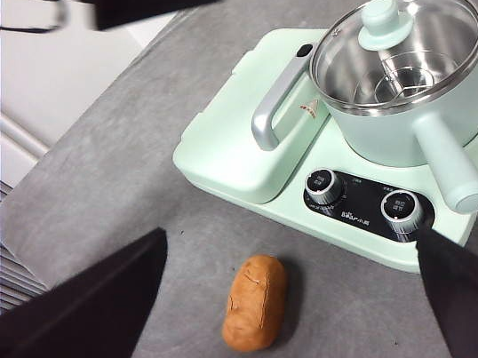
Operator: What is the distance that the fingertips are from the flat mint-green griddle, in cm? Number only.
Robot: 34.9
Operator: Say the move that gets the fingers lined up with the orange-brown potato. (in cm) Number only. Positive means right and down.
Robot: (-3.5, 20.4)
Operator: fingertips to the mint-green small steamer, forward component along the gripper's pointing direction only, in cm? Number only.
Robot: 22.7
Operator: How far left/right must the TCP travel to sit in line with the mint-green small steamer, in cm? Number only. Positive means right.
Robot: 9.7
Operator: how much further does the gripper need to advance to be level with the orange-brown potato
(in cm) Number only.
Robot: 19.4
